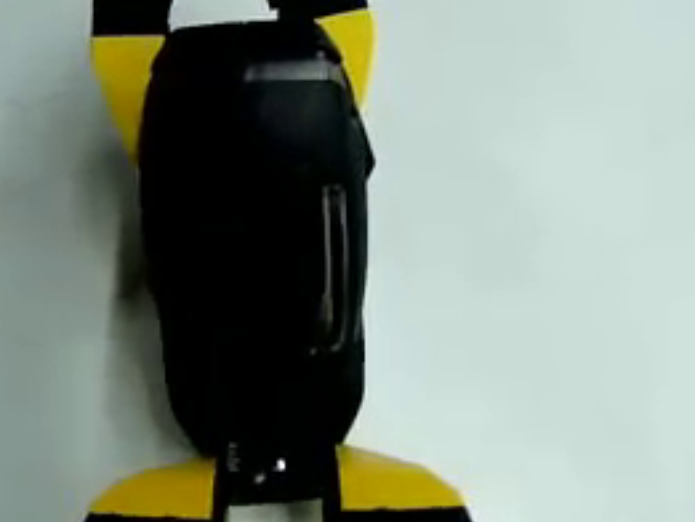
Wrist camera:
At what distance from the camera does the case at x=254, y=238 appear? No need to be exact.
About 4 inches.

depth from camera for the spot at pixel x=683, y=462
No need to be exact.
About 6 inches.

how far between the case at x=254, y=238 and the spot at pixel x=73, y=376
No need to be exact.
About 3 inches.

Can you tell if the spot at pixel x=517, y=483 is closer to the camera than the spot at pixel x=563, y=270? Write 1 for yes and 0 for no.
1

